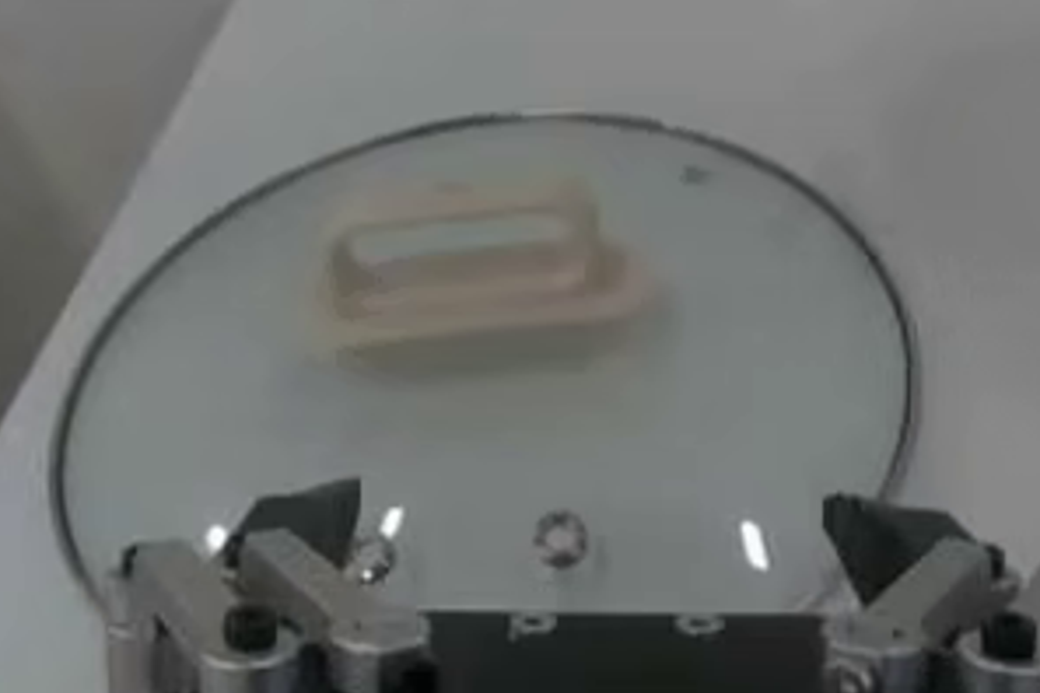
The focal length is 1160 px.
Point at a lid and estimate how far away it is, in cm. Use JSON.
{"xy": [541, 320], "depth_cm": 35.7}
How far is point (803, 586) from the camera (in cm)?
30.4
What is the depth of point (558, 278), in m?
0.360
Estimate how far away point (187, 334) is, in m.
0.411
